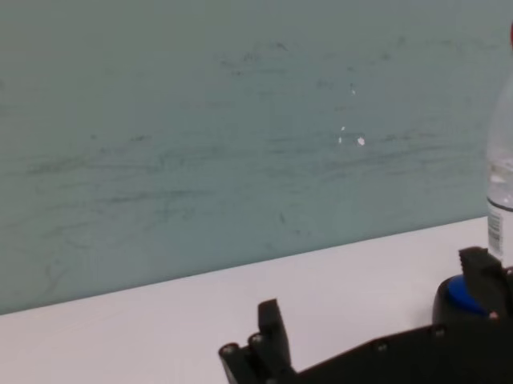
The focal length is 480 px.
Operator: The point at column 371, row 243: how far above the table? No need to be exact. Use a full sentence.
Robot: Measured up from the table, the point at column 371, row 243 is at 0 cm.
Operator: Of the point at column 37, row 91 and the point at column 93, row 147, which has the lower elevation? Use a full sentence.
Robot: Of the point at column 37, row 91 and the point at column 93, row 147, the point at column 93, row 147 is lower.
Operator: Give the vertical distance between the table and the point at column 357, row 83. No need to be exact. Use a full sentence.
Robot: Measured up from the table, the point at column 357, row 83 is at 19 cm.
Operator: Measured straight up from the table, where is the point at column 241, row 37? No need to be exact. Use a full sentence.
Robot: Measured up from the table, the point at column 241, row 37 is at 25 cm.
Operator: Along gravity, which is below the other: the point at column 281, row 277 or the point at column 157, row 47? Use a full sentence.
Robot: Of the point at column 281, row 277 and the point at column 157, row 47, the point at column 281, row 277 is lower.
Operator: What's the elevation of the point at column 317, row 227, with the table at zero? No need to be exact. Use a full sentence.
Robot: Measured up from the table, the point at column 317, row 227 is at 3 cm.
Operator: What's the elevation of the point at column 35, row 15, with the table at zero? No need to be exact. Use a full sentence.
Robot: The point at column 35, row 15 is 29 cm above the table.
